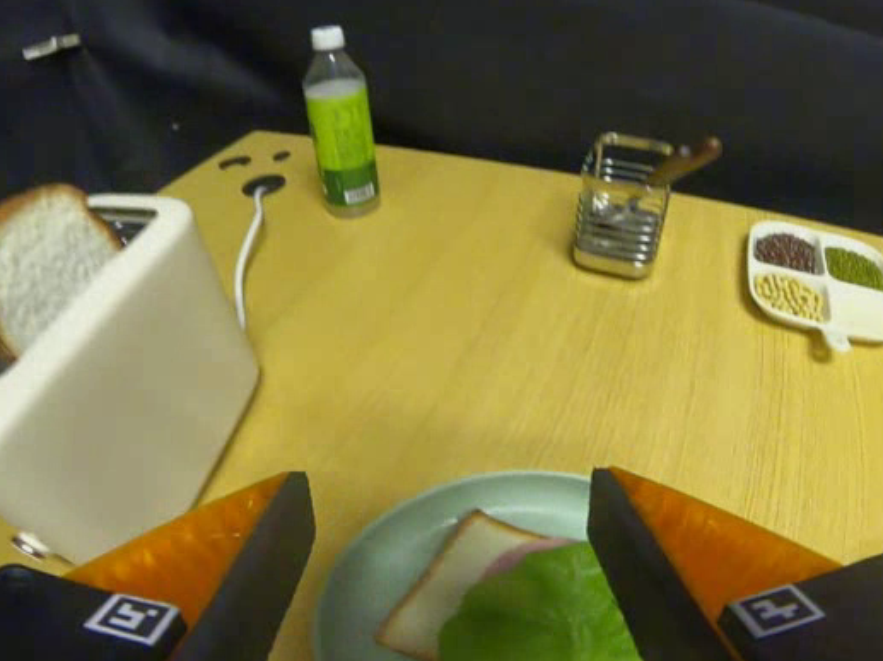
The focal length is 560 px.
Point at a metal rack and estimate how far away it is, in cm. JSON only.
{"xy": [625, 207], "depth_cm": 45.7}
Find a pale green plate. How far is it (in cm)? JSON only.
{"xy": [376, 615], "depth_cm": 22.8}
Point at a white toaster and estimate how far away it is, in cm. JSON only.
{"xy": [87, 393], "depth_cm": 21.0}
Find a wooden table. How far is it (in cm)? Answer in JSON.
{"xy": [461, 342], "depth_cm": 43.0}
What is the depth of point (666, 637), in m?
0.078
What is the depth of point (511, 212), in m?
0.604
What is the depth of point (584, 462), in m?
0.328
